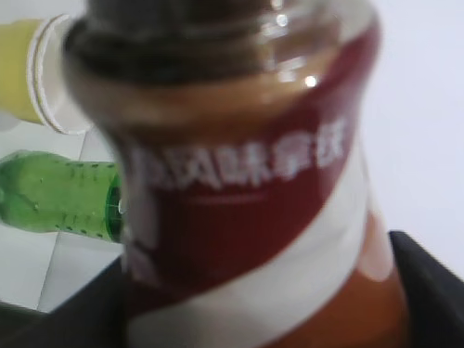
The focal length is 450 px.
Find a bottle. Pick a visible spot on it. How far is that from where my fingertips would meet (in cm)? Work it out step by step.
Where the fingertips would meet: at (275, 271), depth ~ 12.1 cm
Bottle: at (43, 192), depth ~ 33.3 cm
Forward = object depth - fingertip depth = 33.3 - 12.1 = 21.2 cm
Right of the fingertips ~ -17.0 cm
Down from the fingertips ~ -1.4 cm
Distance = sqrt(forward**2 + right**2 + down**2) = sqrt(21.2**2 + (-17.0)**2 + (-1.4)**2) = 27.2 cm
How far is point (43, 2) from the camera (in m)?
0.358
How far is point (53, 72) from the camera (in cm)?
26.5
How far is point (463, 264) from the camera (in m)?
0.494
